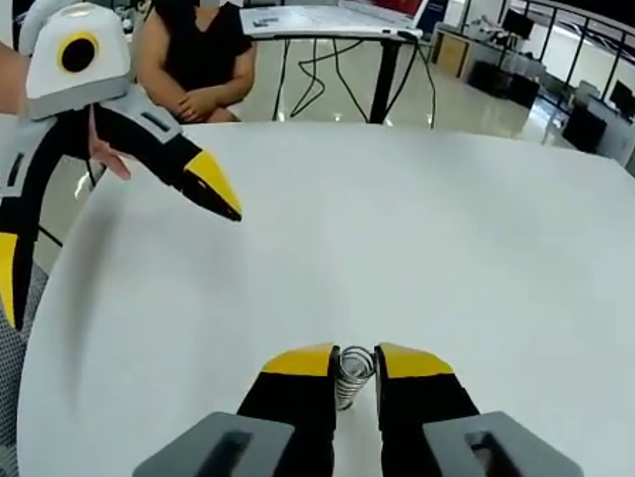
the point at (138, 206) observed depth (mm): 262
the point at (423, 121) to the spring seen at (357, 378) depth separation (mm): 2183
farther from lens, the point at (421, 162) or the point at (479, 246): point at (421, 162)
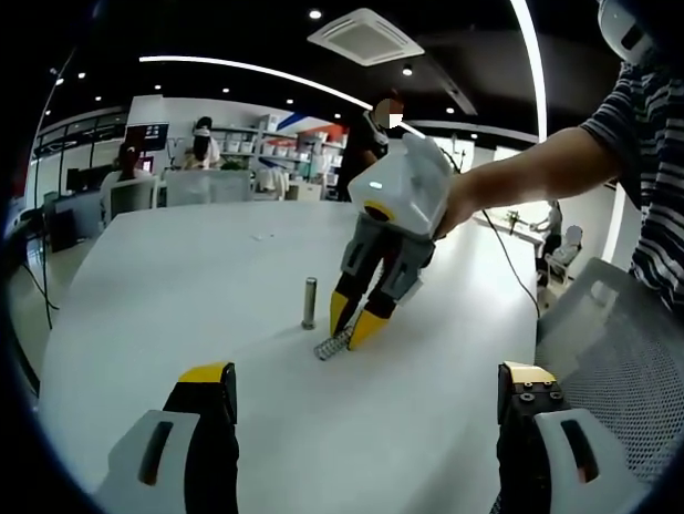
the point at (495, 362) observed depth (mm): 215
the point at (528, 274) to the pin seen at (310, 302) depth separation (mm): 370
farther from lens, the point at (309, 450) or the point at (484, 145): point at (484, 145)
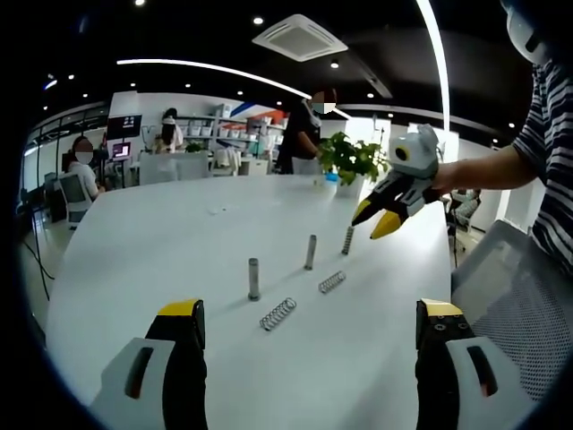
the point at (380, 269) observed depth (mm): 329
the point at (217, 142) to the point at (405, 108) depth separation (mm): 994
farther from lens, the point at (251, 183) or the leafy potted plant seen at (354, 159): point at (251, 183)
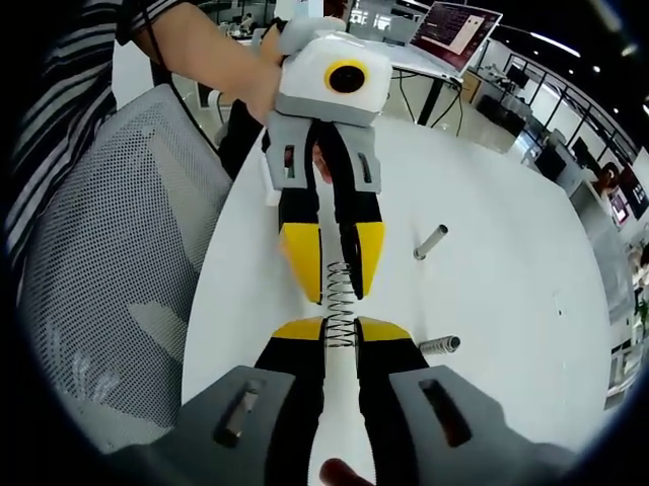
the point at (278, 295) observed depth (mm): 200
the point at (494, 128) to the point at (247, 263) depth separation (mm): 2742
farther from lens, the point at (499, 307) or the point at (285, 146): point at (499, 307)
